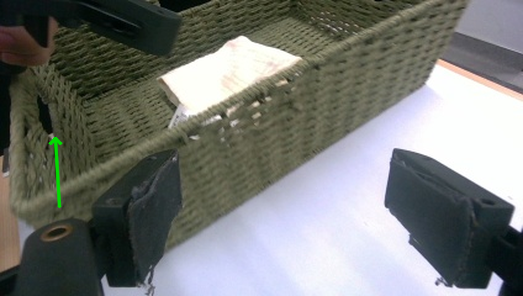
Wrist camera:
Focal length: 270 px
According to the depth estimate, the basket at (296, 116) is 0.21 meters from the camera.
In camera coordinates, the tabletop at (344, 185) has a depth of 0.25 meters.
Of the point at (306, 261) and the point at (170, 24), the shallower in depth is the point at (170, 24).
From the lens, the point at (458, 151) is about 0.26 meters away.
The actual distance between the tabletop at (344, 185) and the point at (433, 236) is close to 0.18 meters.
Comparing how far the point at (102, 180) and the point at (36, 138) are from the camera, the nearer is the point at (102, 180).
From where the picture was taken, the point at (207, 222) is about 0.23 meters away.
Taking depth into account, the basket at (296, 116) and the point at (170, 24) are 0.11 meters apart.
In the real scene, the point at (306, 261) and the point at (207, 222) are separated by 0.09 meters, point to point.
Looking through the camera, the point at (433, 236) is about 0.07 meters away.
